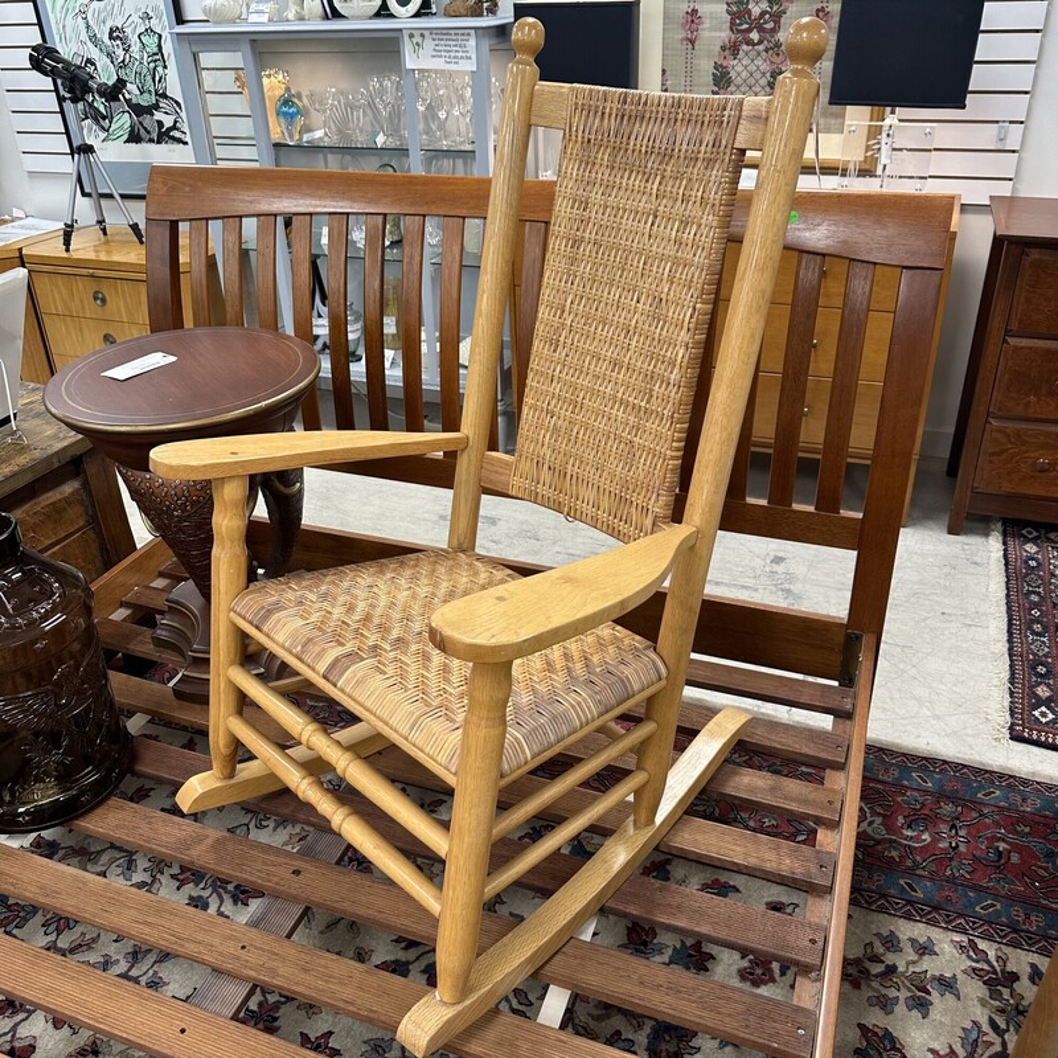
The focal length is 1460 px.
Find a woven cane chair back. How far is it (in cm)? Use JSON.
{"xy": [627, 304], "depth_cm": 174.4}
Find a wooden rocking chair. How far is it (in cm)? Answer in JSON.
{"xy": [581, 463], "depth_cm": 180.0}
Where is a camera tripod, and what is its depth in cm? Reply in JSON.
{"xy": [90, 172], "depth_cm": 345.7}
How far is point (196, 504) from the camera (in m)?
1.921
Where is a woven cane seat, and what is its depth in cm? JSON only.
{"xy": [419, 675], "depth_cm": 160.6}
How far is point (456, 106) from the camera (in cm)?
306.1
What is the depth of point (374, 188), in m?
2.074
